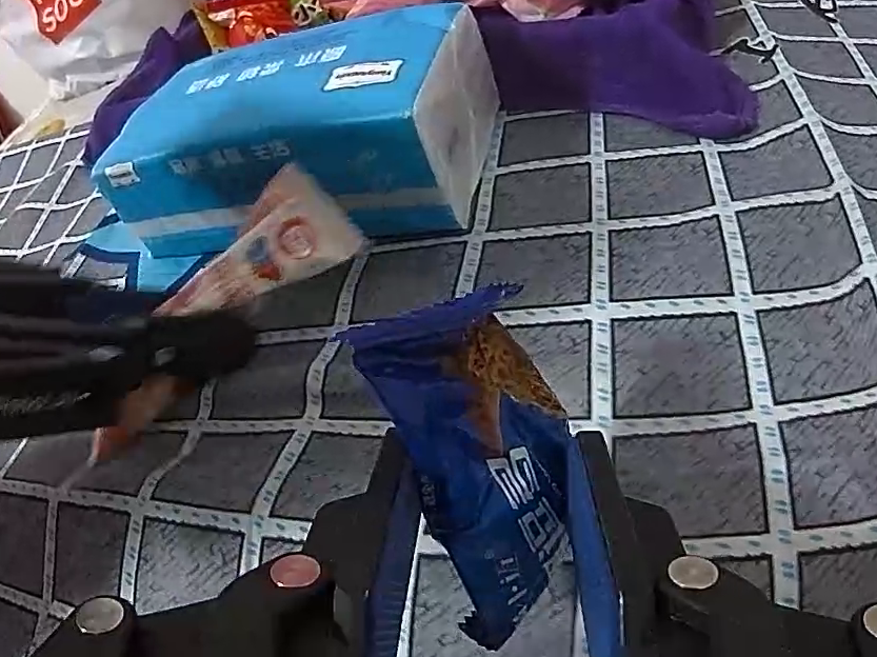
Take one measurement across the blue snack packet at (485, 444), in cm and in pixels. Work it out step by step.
True span ≈ 5.4 cm
Edges: (428, 307), (545, 587)
Apparent span = √((545 - 428)² + (587 - 307)²) = 303 px
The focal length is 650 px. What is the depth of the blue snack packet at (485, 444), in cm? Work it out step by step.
Depth = focal length × true span / apparent span = 650 × 5.4 / 303 = 11.6 cm
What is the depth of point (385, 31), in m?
0.231
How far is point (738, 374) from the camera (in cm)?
16.4
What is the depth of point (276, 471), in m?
0.169
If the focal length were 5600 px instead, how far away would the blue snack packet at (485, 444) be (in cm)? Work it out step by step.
Depth = focal length × true span / apparent span = 5600 × 5.4 / 303 = 99.8 cm
